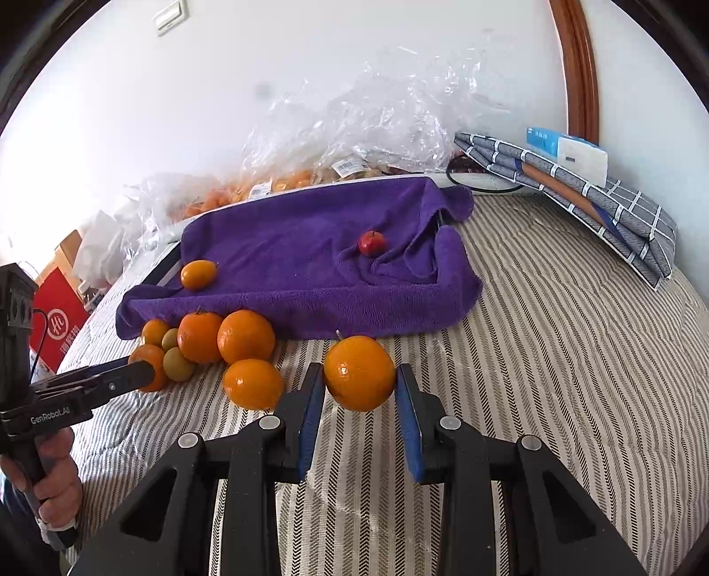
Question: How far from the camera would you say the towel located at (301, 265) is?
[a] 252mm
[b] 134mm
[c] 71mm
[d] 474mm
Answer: [a] 252mm

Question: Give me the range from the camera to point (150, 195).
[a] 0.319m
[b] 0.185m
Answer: [a] 0.319m

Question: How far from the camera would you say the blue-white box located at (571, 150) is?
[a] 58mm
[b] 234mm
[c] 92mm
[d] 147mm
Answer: [b] 234mm

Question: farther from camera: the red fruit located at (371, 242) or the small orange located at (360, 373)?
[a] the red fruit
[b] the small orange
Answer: [a] the red fruit

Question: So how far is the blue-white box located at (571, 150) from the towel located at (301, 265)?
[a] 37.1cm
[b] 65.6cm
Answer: [a] 37.1cm

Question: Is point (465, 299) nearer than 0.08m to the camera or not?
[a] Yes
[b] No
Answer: [b] No

